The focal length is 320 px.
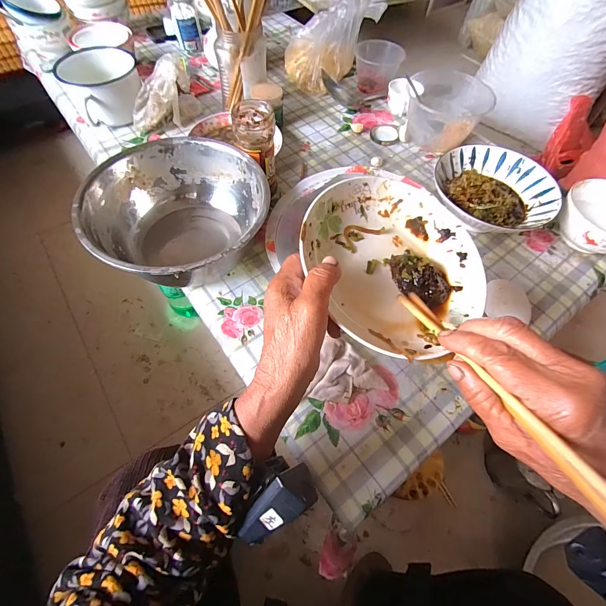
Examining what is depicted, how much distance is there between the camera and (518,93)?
1.193 metres

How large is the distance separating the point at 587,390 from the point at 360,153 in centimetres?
59.0

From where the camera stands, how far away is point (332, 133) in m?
0.671

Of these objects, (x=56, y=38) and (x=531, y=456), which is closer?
(x=531, y=456)

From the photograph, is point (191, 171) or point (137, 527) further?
point (191, 171)

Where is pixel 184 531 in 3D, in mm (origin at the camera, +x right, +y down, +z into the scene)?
(-87, 168, 234)

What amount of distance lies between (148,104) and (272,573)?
0.936 meters

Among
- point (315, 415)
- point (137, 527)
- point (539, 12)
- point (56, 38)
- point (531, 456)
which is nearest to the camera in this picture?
point (531, 456)

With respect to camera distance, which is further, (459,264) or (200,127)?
(200,127)

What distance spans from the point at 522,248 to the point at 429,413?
1.119ft

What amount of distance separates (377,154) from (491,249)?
0.954 feet

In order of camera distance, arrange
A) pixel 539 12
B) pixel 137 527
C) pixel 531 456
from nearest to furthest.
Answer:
pixel 531 456
pixel 137 527
pixel 539 12

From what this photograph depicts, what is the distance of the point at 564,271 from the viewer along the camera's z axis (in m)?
0.506

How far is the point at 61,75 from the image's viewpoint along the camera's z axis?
595 mm

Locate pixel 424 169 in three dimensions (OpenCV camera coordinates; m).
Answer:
(0.238, -0.262, 0.622)

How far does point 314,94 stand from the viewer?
740mm

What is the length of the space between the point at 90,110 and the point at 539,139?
4.974 feet

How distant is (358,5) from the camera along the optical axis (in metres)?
0.654

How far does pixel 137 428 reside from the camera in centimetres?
74.6

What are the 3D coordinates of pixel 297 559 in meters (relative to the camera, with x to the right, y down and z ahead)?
(-0.010, 0.513, 0.637)

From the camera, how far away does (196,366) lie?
0.831m

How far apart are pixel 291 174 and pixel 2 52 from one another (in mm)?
1293

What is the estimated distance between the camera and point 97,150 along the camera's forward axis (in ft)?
2.012
